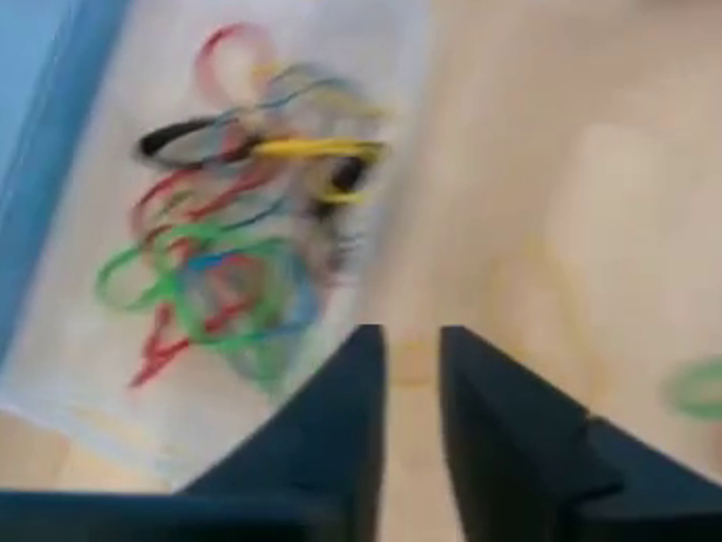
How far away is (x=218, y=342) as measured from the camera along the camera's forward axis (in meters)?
0.309

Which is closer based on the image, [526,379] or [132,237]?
[526,379]

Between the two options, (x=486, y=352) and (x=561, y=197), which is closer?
(x=486, y=352)

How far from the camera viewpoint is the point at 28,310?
0.331 meters

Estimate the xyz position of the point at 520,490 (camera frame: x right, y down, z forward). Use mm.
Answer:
(16, 22, 71)

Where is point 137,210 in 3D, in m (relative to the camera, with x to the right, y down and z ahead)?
(-0.109, -0.029, 0.323)

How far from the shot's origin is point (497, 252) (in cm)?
29.1

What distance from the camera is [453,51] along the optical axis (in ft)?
0.989

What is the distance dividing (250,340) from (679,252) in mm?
184

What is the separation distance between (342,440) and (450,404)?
3.2 centimetres

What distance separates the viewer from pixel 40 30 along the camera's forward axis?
0.380m

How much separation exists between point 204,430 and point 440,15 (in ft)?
0.710

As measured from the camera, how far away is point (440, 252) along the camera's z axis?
295mm

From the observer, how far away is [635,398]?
27.7 centimetres

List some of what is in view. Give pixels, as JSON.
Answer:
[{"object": "clear bin", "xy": [185, 214]}]

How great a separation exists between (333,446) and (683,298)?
0.247 metres

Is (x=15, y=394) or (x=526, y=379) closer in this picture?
(x=526, y=379)

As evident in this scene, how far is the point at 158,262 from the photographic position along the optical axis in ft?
1.044
